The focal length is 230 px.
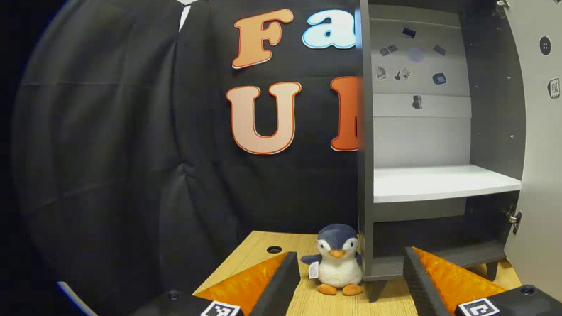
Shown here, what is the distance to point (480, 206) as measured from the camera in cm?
43.5

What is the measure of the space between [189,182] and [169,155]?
158 millimetres

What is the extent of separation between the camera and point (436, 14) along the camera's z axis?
1.617 feet

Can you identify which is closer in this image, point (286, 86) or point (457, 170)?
point (457, 170)

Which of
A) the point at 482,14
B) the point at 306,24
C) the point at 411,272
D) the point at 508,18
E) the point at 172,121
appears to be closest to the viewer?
the point at 411,272

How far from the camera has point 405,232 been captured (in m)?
0.52

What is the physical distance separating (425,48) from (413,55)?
2.22 inches

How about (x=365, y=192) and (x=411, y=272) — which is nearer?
(x=411, y=272)

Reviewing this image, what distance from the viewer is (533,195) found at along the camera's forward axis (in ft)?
0.74

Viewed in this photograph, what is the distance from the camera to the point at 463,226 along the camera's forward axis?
1.502 feet

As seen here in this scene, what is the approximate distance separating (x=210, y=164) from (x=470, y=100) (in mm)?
1059

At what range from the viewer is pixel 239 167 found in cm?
94.9

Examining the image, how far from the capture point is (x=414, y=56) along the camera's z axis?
0.55m

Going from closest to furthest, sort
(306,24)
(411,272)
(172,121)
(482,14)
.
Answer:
(411,272), (482,14), (306,24), (172,121)

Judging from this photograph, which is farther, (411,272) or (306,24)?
(306,24)

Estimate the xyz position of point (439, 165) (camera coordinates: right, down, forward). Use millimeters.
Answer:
(479, 31, 570)

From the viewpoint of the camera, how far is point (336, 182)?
82.1 cm

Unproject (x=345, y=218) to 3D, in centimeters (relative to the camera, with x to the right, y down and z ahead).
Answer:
(24.4, 27.2, 83.5)

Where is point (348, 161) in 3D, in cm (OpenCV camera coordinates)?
(24.2, 1.5, 79.5)

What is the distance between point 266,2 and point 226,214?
3.718ft

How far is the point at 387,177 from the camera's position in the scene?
1.549 feet

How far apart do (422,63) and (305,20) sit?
54.5 centimetres

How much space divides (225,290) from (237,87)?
0.92 metres
